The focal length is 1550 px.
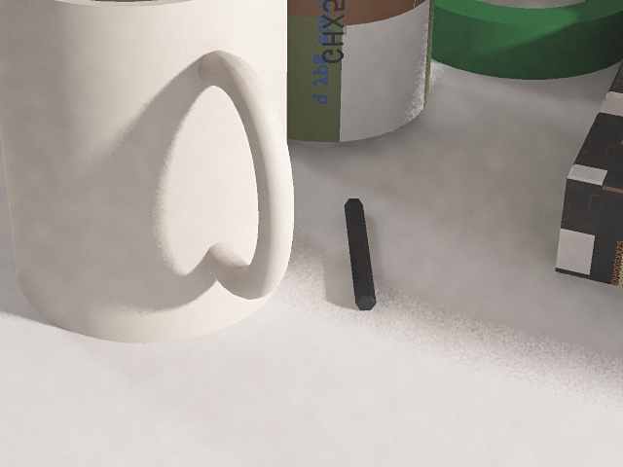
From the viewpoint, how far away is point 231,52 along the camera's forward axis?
1.406ft

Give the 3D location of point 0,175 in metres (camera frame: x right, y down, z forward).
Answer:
(-0.111, -0.021, 0.551)

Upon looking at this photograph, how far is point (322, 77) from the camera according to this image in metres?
0.55

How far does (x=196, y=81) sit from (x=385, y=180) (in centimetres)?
14.0

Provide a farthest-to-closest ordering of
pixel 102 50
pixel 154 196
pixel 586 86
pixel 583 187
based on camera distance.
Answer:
pixel 586 86, pixel 583 187, pixel 154 196, pixel 102 50

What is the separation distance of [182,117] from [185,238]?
0.04m

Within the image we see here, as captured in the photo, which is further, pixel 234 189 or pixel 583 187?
pixel 583 187

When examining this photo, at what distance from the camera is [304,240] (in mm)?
519

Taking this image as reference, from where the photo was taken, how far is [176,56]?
16.54 inches

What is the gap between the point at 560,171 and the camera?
55.8 centimetres

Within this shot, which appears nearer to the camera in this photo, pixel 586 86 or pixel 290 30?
pixel 290 30

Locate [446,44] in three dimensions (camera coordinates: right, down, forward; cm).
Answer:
(5.4, -7.6, 61.9)

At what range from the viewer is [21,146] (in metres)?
0.45

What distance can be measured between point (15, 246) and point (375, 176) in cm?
13.6

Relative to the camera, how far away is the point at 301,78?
0.55 meters

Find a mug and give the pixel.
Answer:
(146, 161)

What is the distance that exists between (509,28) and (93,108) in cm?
22.7

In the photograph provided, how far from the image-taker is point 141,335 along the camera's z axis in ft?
1.54
